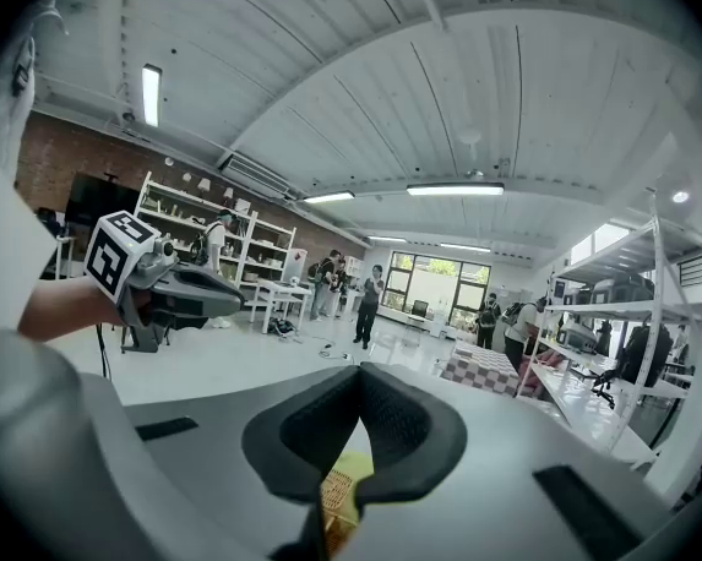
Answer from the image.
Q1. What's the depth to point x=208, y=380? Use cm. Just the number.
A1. 139.7

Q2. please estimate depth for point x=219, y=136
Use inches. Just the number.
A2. 83.3

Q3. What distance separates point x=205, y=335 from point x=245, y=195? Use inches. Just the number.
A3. 115.0

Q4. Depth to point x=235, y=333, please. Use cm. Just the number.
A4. 249.6

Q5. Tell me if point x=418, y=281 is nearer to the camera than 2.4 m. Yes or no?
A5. No.

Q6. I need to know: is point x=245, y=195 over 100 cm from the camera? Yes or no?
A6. Yes.

